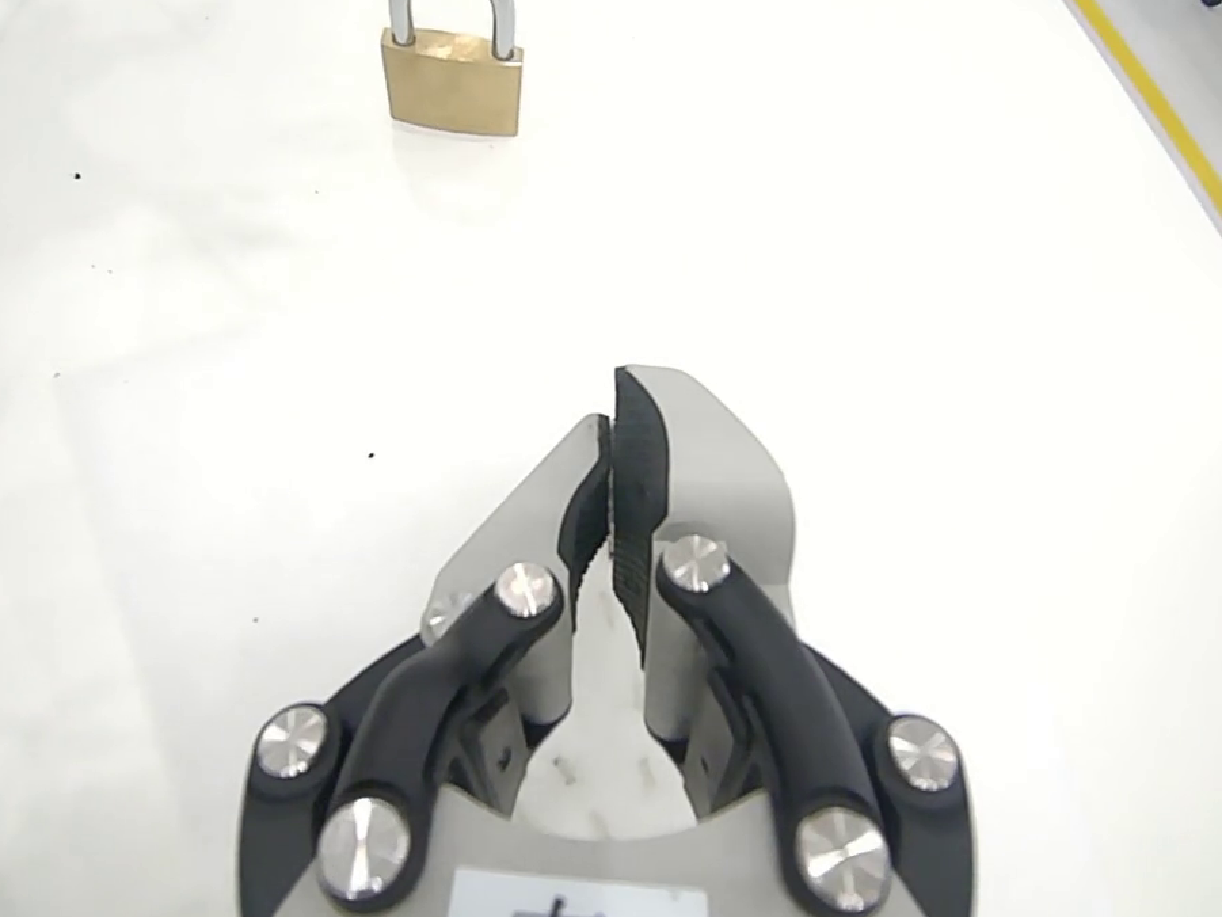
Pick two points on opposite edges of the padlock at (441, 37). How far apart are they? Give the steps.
Physical size: about 4.2 cm
Endpoints: (383, 33), (516, 43)
Size in pixels = sqrt((516 - 383)^2 + (43 - 33)^2) = 133 px
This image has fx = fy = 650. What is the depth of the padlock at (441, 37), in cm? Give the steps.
Depth = focal length * physical size / size in pixels = 650 * 4.2 / 133 = 20.5 cm
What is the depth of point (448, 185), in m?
0.214
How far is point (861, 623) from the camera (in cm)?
18.3
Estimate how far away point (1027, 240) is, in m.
0.247
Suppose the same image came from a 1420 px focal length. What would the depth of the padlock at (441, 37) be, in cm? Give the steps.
Depth = focal length * physical size / size in pixels = 1420 * 4.2 / 133 = 44.8 cm
